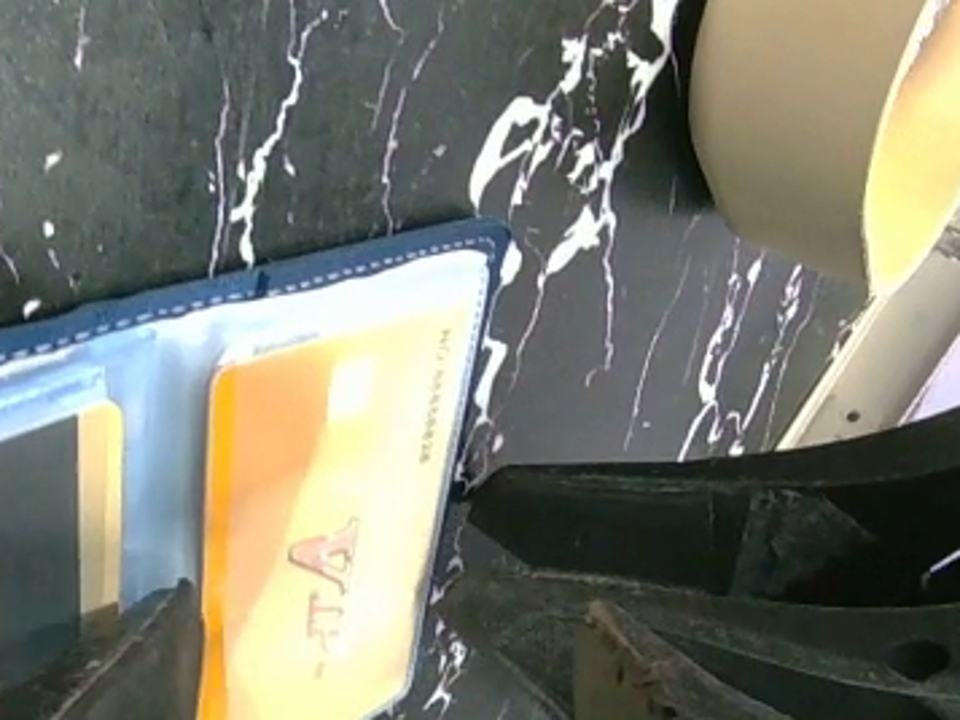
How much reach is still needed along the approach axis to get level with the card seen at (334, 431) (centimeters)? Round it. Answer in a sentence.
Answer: It's 3 centimetres.
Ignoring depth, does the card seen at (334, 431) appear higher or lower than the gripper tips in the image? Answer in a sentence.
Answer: The card seen at (334, 431) is higher in the image.
